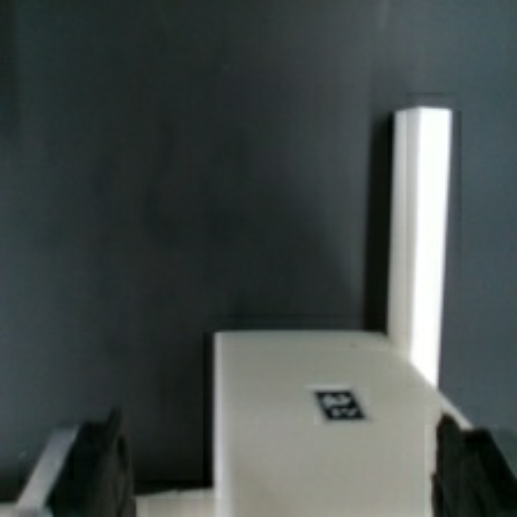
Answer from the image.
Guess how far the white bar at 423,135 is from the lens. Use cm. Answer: Approximately 22.5 centimeters.
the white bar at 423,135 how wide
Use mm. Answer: roughly 34 millimeters
